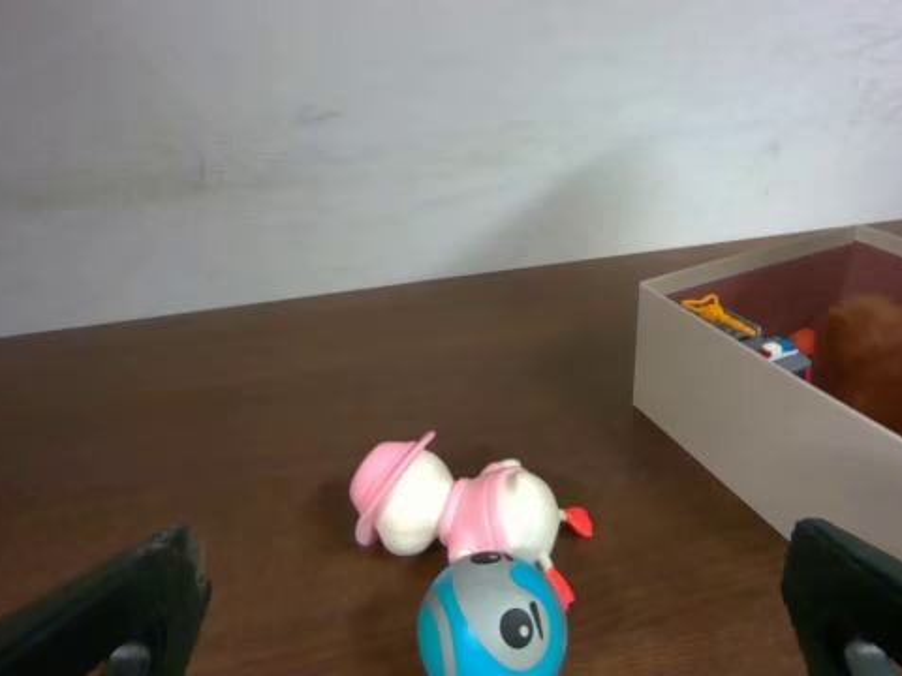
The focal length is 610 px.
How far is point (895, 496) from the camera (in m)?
0.25
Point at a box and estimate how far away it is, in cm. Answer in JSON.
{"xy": [808, 460], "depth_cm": 28.5}
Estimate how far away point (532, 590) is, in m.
0.23
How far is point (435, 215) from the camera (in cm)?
60.5
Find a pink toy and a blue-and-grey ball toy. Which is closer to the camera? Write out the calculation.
Pink toy: pixel (491, 513), depth ≈ 28.4 cm
Blue-and-grey ball toy: pixel (491, 613), depth ≈ 22.0 cm
Depths: 22.0 < 28.4
Answer: blue-and-grey ball toy
